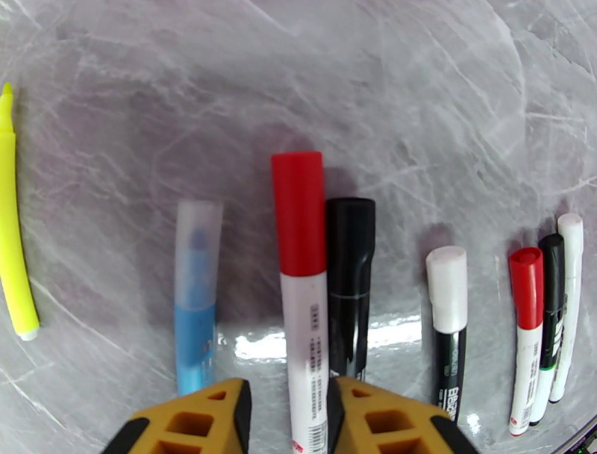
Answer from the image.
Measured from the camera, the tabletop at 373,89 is 10.0 centimetres away.
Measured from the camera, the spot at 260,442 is 13.1 centimetres away.
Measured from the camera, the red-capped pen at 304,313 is 10.1 centimetres away.
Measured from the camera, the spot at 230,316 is 11.5 centimetres away.
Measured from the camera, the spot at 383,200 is 10.9 centimetres away.
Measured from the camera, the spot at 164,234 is 10.7 centimetres away.
